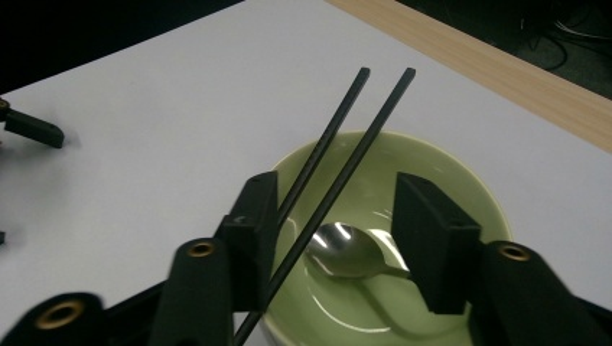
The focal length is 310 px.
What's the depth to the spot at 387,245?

Around 7.7 inches.

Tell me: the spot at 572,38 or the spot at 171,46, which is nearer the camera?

The spot at 171,46.

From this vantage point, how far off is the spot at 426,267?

Around 3.2 inches.

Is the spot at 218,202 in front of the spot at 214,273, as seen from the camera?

Nope.

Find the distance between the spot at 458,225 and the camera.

Around 2.8 inches.

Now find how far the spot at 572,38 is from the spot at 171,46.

Around 74.5 inches.

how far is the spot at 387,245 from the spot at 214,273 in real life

Around 6.0 inches.

